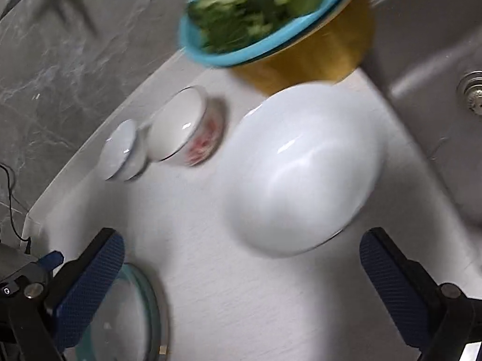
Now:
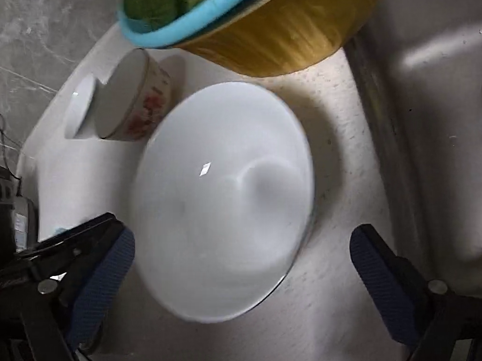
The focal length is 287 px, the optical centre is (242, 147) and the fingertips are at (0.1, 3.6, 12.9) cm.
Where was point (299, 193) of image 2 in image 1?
[363, 166]
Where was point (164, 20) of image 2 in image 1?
[240, 44]
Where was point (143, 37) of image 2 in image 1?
[220, 57]
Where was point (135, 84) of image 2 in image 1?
[197, 109]
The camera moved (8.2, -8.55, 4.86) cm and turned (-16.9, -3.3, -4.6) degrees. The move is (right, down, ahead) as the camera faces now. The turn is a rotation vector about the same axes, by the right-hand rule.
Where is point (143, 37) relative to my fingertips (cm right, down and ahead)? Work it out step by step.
Match in image 1: (220, 57)
Lens distortion: too large to triangulate
Depth ≈ 17.8 cm
Right of the camera ≈ -6.7 cm
Down from the camera ≈ -7.5 cm
From the fingertips = (right, down, depth) - fingertips = (-6.7, -7.5, 17.8) - (0.1, 3.6, 12.9) = (-6.8, -11.1, 4.9) cm
Would closing now pinch that exact spot? no
